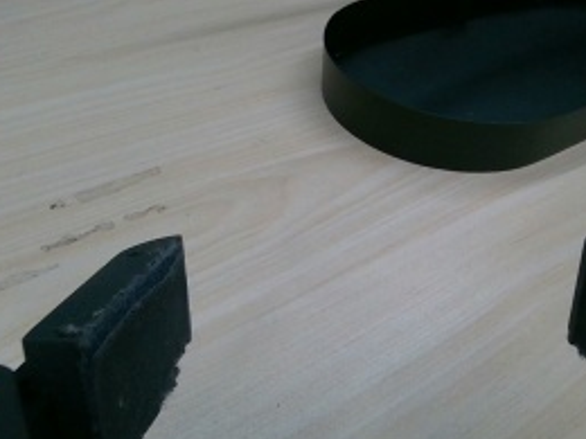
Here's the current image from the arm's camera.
Query: Depth reading at the surface at (557, 66)?
Options: 543 mm | 322 mm
Result: 322 mm
Query: How far apart are the surface at (127, 244) and the surface at (273, 284) in real space, point to point?
Options: 66 mm | 46 mm
Result: 66 mm
Query: How far does the camera sit from the surface at (118, 251)?
Options: 212 mm | 123 mm | 41 mm | 71 mm
Result: 212 mm
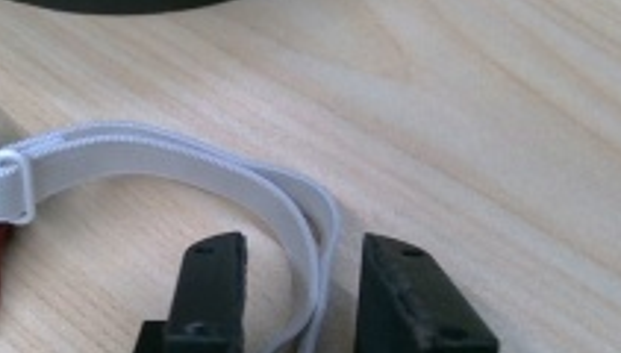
Query: Depth reading at the surface at (501, 301)?
Options: 183 mm | 114 mm
Result: 114 mm
Query: How far apart are the surface at (510, 77) and the surface at (101, 222) in real space, point to point?
Options: 22 mm | 85 mm | 43 mm
Result: 85 mm
Query: How far does the camera sit from the surface at (519, 107)?
Options: 263 mm | 66 mm | 131 mm
Result: 131 mm
